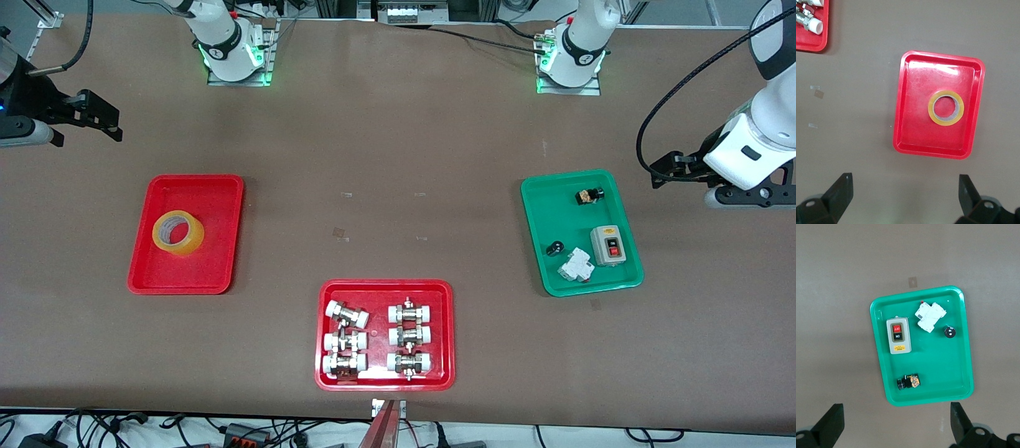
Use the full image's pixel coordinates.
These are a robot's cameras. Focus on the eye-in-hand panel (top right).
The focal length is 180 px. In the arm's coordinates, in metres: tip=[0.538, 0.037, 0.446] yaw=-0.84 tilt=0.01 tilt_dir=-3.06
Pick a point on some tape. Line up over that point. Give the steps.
Tape: at (931, 108)
Where the gripper would land: (915, 113)
Offset right in the picture ≈ 0.049 m
Offset up in the picture ≈ 0.020 m
Picture right, in the arm's axes = (cos(yaw), sin(yaw)) = (cos(-0.84), sin(-0.84)) = (0.667, -0.745)
Picture up, in the arm's axes = (-sin(yaw), cos(yaw)) = (0.745, 0.667)
Move = offset right × picture right + offset up × picture up = 0.049 × (0.667, -0.745) + 0.020 × (0.745, 0.667) = (0.048, -0.023) m
Target = tip + move = (0.538, 0.037) + (0.048, -0.023) = (0.586, 0.014) m
Distance to move = √(0.048² + (-0.023)²) = 0.053 m
Already lined up (within 0.02 m)? 0.053 ≥ 0.02, so no
